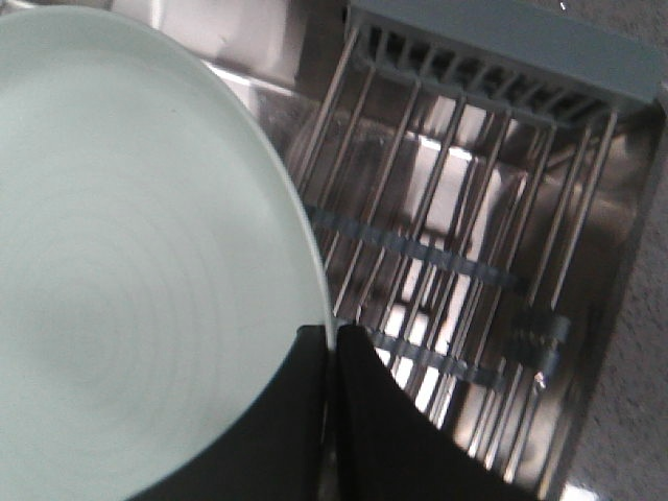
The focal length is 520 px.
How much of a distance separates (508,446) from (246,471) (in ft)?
0.948

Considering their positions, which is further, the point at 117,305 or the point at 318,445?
the point at 117,305

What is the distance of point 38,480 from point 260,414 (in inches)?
4.86

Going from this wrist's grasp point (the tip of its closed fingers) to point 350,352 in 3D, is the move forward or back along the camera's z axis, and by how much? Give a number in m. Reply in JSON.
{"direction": "back", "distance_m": 0.019}

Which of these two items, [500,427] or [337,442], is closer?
[337,442]

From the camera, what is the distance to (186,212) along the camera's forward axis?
0.501 ft

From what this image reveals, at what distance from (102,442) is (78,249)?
0.195 feet

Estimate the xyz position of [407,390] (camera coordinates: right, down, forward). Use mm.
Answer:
(54, 111, 379)

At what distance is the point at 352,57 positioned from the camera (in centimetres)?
36.2

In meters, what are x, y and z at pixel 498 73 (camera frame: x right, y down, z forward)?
(0.108, -0.108, 0.342)

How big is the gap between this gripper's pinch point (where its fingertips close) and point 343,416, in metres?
0.027

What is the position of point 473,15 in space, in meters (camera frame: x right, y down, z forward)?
(0.085, -0.135, 0.316)

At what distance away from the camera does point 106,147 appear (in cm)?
16.1

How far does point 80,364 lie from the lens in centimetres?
16.4

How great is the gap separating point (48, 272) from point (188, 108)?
7.1 cm

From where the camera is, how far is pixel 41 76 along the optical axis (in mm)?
161

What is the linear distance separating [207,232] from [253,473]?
0.097 m

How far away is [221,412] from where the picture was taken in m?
0.149

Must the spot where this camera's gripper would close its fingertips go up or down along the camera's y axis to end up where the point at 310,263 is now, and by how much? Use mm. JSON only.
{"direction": "up", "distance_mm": 23}

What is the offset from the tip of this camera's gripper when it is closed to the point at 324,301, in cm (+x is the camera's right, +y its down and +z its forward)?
(-0.2, -1.4, 1.0)

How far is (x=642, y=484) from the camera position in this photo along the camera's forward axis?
29.0 cm

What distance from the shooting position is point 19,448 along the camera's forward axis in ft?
0.539

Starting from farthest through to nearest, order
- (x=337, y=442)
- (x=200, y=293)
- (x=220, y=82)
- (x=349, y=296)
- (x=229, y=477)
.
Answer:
(x=349, y=296)
(x=200, y=293)
(x=220, y=82)
(x=337, y=442)
(x=229, y=477)

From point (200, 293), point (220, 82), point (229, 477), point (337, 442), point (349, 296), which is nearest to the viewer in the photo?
point (229, 477)

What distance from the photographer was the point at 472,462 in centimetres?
6.7

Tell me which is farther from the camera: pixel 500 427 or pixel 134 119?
pixel 500 427

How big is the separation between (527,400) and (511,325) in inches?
2.00
